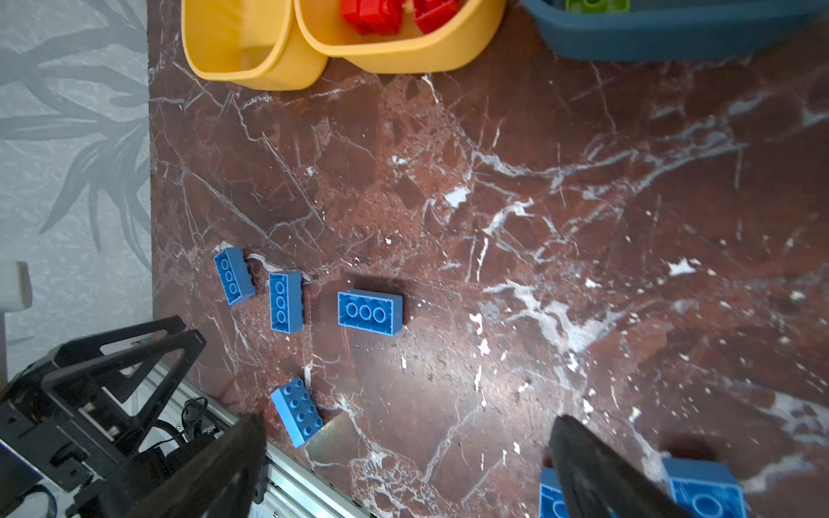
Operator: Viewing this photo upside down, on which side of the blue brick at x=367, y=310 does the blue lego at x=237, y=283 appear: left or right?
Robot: Right.
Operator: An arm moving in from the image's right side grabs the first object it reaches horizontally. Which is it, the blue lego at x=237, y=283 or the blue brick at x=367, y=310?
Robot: The blue brick.
